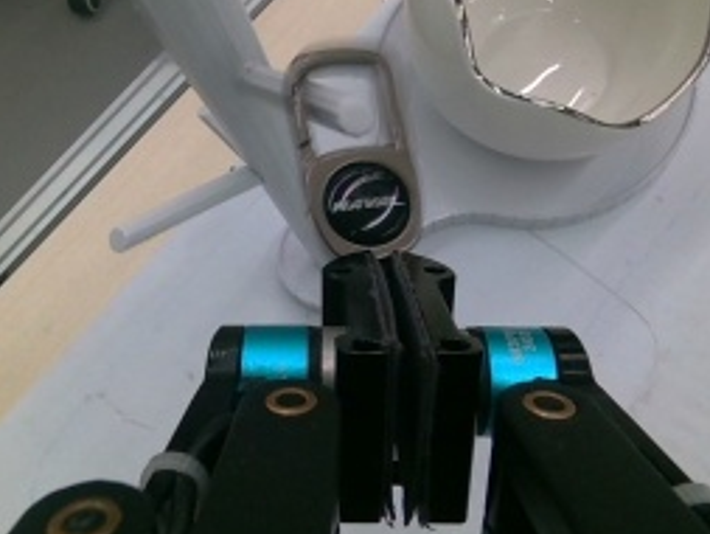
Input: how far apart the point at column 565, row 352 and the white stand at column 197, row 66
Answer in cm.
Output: 10.1 cm
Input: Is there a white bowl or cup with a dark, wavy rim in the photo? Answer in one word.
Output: Yes
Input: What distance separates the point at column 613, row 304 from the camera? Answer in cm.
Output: 30.9 cm
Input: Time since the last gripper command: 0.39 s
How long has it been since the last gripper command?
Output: It has been 0.39 s since the last gripper command.
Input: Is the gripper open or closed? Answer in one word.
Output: Closed
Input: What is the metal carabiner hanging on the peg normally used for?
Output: It is normally used for clipping things such as keys to a bag or belt loop.
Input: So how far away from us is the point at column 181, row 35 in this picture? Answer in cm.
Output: 12.9 cm
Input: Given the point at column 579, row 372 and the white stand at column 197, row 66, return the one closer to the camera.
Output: The point at column 579, row 372
